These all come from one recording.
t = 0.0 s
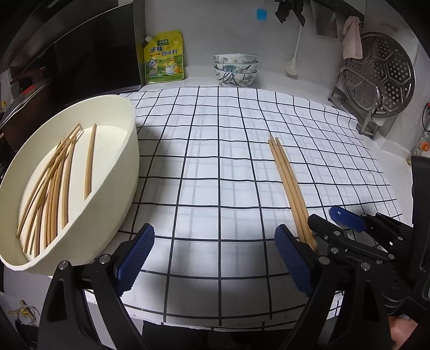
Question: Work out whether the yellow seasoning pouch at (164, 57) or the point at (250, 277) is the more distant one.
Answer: The yellow seasoning pouch at (164, 57)

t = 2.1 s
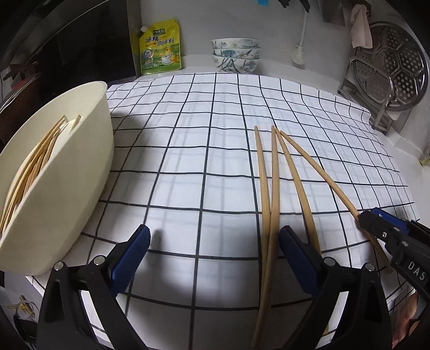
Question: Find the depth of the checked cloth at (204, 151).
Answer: 0.178 m

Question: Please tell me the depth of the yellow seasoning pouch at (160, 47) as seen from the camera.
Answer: 0.342 m

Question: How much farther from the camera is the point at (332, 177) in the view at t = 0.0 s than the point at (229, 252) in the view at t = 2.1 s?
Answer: 0.106 m

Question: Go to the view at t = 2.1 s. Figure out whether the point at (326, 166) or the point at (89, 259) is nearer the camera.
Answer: The point at (89, 259)

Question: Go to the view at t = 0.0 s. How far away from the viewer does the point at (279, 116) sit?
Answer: 0.318 m

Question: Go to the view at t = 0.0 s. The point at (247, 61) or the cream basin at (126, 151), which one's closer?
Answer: The cream basin at (126, 151)

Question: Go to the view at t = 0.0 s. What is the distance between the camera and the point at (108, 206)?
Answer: 0.113 m

